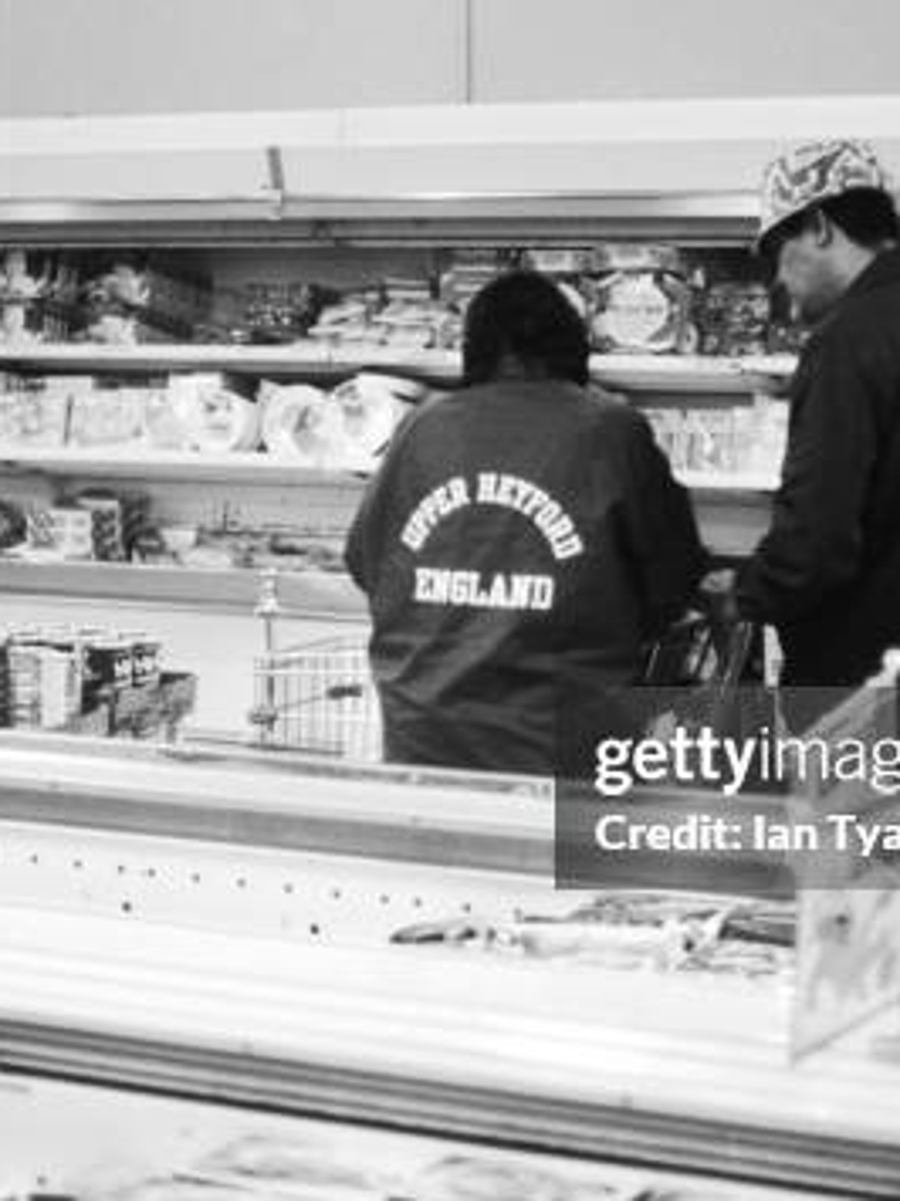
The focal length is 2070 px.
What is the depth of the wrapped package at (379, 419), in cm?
589.8
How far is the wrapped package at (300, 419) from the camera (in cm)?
602.3
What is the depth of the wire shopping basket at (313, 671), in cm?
394.5
